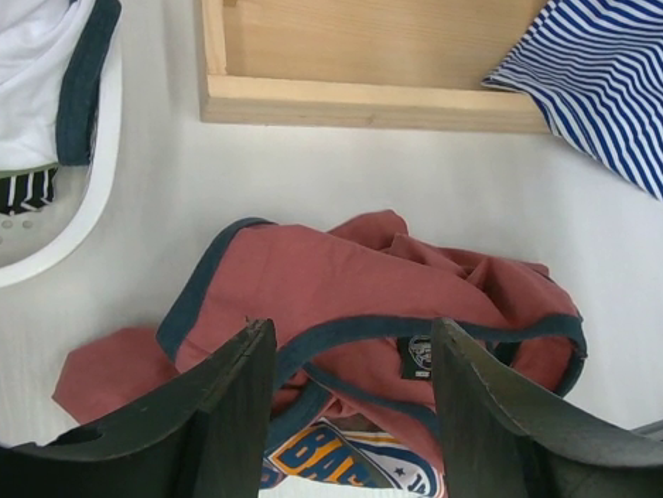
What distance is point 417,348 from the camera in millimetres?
363

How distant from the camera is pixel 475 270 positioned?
1.296 feet

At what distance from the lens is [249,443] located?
0.116 metres

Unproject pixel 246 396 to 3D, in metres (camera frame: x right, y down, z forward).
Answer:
(-0.017, 0.030, 0.112)

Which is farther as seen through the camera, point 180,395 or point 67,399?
point 67,399

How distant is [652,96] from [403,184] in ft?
0.810

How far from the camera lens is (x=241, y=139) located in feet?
1.407

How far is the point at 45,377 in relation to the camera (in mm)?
365

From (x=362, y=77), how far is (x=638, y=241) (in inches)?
12.59

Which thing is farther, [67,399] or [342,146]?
[342,146]

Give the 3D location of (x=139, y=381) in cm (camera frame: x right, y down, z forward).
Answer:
(-11.8, 8.1, 33.9)

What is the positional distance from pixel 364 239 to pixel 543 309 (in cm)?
14.6

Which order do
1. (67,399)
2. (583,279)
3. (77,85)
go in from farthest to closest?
(583,279)
(67,399)
(77,85)

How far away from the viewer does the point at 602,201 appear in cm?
53.1

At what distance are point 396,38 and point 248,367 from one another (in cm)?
42.6

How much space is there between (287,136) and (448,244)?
0.162 m

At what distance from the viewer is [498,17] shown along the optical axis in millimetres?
517

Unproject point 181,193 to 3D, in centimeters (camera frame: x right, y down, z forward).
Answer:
(-11.0, -4.1, 40.9)

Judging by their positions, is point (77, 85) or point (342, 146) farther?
point (342, 146)

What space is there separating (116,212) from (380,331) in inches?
8.01

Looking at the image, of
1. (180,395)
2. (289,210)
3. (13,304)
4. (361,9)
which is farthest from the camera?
(361,9)

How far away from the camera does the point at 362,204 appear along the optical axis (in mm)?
452

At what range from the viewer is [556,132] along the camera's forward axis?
484mm
